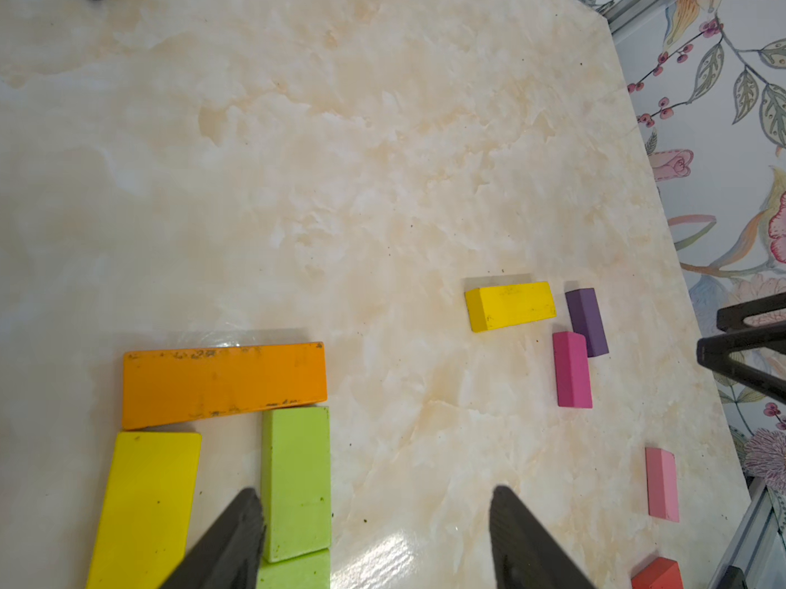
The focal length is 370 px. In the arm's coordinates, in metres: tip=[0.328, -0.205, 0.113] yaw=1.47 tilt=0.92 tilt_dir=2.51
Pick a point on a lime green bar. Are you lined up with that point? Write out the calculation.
Lime green bar: at (296, 447)
Spot straight below the gripper: (268, 470)
Gap right in the image: about 0.013 m
Gap up in the image: about 0.009 m
Image right, in the arm's axes = (cos(yaw), sin(yaw)) = (cos(1.47), sin(1.47)) = (0.101, 0.995)
Image up, in the arm's axes = (-sin(yaw), cos(yaw)) = (-0.995, 0.101)
Move = gap right * image right + gap up * image up = 0.013 * (0.101, 0.995) + 0.009 * (-0.995, 0.101) = (-0.008, 0.014) m
New position = tip + move = (0.328, -0.205) + (-0.008, 0.014) = (0.320, -0.191) m
Distance to move = sqrt((-0.008)^2 + 0.014^2) = 0.016 m
Lined up (within 0.02 m)? 0.016 < 0.02, so yes
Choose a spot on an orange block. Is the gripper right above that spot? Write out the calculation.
Orange block: at (189, 384)
Spot straight below the gripper: (268, 470)
Gap right in the image: about -0.036 m
Gap up in the image: about 0.035 m
Image right, in the arm's axes = (cos(yaw), sin(yaw)) = (cos(1.47), sin(1.47)) = (0.101, 0.995)
Image up, in the arm's axes = (-sin(yaw), cos(yaw)) = (-0.995, 0.101)
Move = gap right * image right + gap up * image up = -0.036 * (0.101, 0.995) + 0.035 * (-0.995, 0.101) = (-0.038, -0.032) m
New position = tip + move = (0.328, -0.205) + (-0.038, -0.032) = (0.290, -0.237) m
Distance to move = sqrt((-0.038)^2 + (-0.032)^2) = 0.050 m
Lined up (within 0.02 m)? 0.050 >= 0.02, so no
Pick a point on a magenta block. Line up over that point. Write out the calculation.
Magenta block: at (570, 345)
Spot straight below the gripper: (268, 470)
Gap right in the image: about 0.256 m
Gap up in the image: about 0.076 m
Image right, in the arm's axes = (cos(yaw), sin(yaw)) = (cos(1.47), sin(1.47)) = (0.101, 0.995)
Image up, in the arm's axes = (-sin(yaw), cos(yaw)) = (-0.995, 0.101)
Move = gap right * image right + gap up * image up = 0.256 * (0.101, 0.995) + 0.076 * (-0.995, 0.101) = (-0.050, 0.262) m
New position = tip + move = (0.328, -0.205) + (-0.050, 0.262) = (0.278, 0.057) m
Distance to move = sqrt((-0.050)^2 + 0.262^2) = 0.267 m
Lined up before moving (within 0.02 m)? 0.267 >= 0.02, so no
